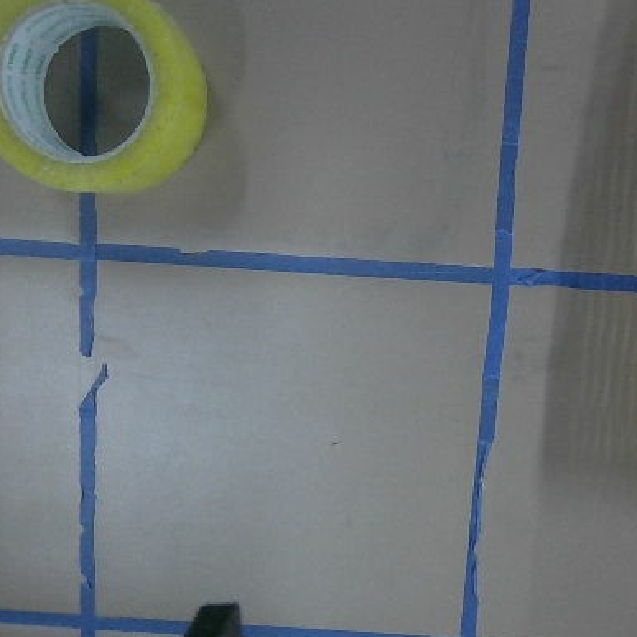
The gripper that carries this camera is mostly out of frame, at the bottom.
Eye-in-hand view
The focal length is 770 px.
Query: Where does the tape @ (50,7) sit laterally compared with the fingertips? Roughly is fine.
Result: 20 cm to the left
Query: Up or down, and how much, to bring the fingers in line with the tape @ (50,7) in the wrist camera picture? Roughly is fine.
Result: 20 cm up
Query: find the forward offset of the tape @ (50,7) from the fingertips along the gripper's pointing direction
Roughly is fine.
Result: about 25 cm
